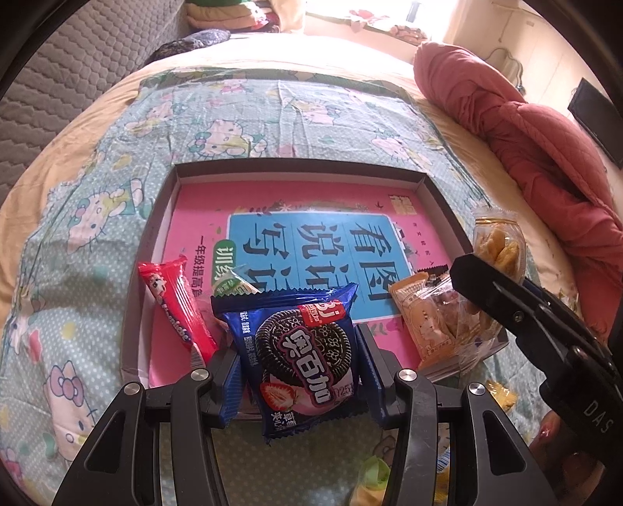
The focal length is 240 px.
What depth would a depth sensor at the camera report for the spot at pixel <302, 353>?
9.4 cm
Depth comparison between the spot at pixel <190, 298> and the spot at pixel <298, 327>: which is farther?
the spot at pixel <190, 298>
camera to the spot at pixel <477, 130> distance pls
50.9 cm
